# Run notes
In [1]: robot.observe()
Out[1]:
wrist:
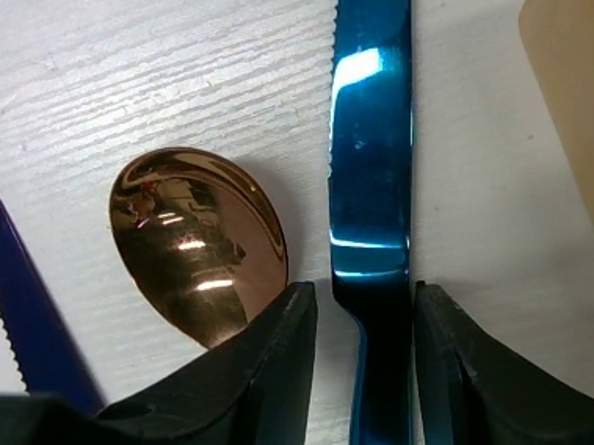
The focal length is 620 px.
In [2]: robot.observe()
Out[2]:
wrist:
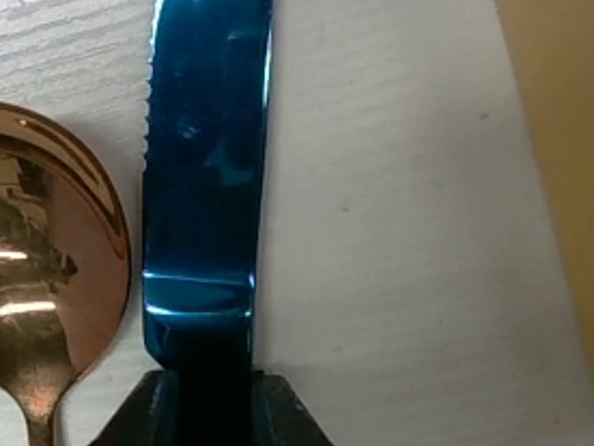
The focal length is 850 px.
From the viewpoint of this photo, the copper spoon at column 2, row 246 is 117mm away.
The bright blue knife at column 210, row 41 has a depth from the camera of 137mm.
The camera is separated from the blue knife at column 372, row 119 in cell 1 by 142mm.
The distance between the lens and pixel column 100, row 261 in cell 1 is 165mm.
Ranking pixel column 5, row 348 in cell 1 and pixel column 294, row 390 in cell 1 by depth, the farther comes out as pixel column 5, row 348 in cell 1.
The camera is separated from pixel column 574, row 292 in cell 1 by 141mm.
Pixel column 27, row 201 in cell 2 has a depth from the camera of 117mm.
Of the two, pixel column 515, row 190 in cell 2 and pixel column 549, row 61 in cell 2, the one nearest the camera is pixel column 549, row 61 in cell 2.
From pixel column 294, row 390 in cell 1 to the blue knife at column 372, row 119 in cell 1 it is 66mm.
